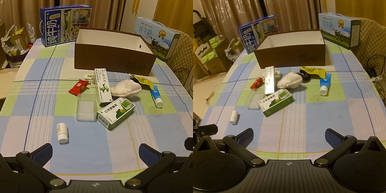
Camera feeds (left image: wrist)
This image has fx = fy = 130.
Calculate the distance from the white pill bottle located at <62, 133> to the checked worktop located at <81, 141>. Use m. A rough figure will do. Roughly 0.06 metres in a straight line.
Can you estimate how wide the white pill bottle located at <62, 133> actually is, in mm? Somewhere near 27 millimetres.
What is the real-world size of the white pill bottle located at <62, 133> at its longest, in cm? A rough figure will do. Roughly 5 centimetres.
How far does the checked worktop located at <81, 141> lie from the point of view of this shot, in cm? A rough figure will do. Depth: 34 centimetres.
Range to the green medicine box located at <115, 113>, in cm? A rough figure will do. Approximately 37 centimetres.
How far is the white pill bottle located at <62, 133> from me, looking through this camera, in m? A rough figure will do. Roughly 0.31 metres from the viewpoint.
